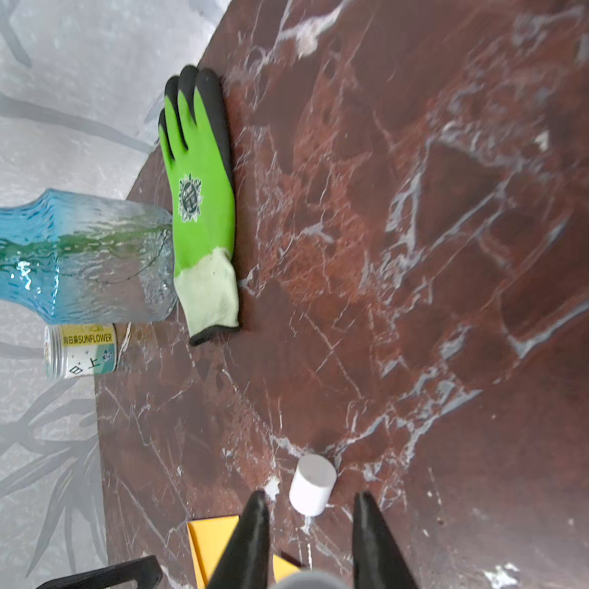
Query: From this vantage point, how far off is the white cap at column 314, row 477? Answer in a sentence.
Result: The estimated depth of the white cap at column 314, row 477 from the camera is 20.2 centimeters.
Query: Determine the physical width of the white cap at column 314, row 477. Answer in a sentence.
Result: The real-world width of the white cap at column 314, row 477 is close to 2.3 centimeters.
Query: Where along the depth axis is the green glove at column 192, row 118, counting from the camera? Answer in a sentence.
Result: Seen from the camera, the green glove at column 192, row 118 lies at a depth of 31.0 centimeters.
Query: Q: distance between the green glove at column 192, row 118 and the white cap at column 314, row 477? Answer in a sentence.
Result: In the real scene, the green glove at column 192, row 118 and the white cap at column 314, row 477 are separated by 29.4 centimeters, point to point.
